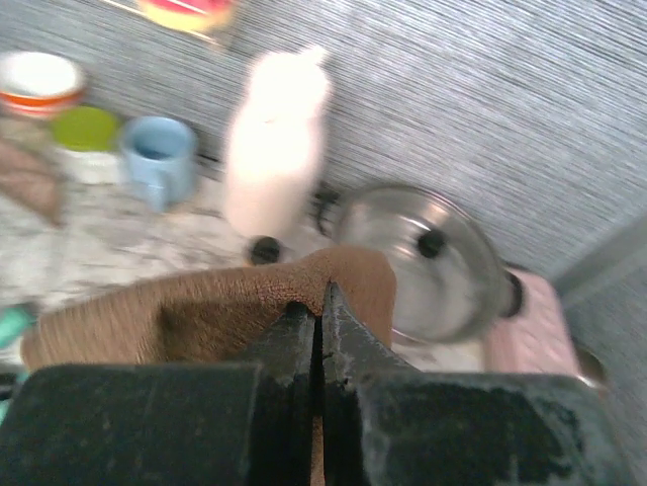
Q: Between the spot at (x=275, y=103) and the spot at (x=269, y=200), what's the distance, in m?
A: 0.14 meters
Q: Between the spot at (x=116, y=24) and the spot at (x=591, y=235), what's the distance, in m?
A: 0.80 meters
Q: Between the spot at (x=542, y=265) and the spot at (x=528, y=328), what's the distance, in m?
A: 0.21 meters
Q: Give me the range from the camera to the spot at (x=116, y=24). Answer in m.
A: 0.56 meters
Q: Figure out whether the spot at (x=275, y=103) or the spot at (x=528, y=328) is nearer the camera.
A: the spot at (x=275, y=103)
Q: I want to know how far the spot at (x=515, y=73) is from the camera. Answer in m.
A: 0.49 meters
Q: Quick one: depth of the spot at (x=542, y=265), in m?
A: 0.73 meters
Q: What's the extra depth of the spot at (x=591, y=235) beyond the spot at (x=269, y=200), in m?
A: 0.13 meters
